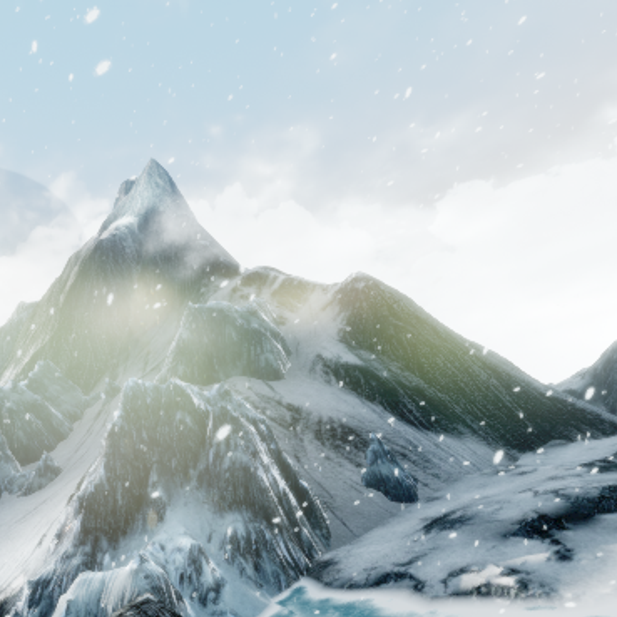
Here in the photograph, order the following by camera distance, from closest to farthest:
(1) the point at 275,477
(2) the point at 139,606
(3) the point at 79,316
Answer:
(2) the point at 139,606 → (1) the point at 275,477 → (3) the point at 79,316

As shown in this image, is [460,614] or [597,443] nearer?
[460,614]

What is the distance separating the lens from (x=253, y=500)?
13596 millimetres

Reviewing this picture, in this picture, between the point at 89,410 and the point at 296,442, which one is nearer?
the point at 296,442

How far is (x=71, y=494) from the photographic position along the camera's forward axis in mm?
17560

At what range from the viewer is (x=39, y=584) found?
11.5 m

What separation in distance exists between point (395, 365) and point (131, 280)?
24.9m

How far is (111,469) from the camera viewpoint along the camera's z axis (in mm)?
14318

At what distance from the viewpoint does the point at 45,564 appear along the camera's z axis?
1276 cm

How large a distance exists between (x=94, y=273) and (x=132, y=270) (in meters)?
3.09

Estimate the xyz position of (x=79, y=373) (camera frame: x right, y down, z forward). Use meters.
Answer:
(-15.43, 4.50, 33.85)

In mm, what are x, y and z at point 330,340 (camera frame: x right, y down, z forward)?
(838, 1602, 26017)

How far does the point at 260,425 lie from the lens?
55.2ft

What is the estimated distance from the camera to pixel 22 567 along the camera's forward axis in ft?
44.1

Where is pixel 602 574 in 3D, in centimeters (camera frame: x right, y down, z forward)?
(426, 398, 879)

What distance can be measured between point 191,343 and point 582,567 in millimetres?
17442

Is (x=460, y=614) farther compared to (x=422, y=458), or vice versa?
(x=422, y=458)

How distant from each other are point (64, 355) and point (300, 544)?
27485mm

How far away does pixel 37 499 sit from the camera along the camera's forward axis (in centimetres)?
1960

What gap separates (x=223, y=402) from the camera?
17805 mm

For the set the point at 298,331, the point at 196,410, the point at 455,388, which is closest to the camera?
the point at 196,410

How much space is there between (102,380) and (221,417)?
20.3 meters

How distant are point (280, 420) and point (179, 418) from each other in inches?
188
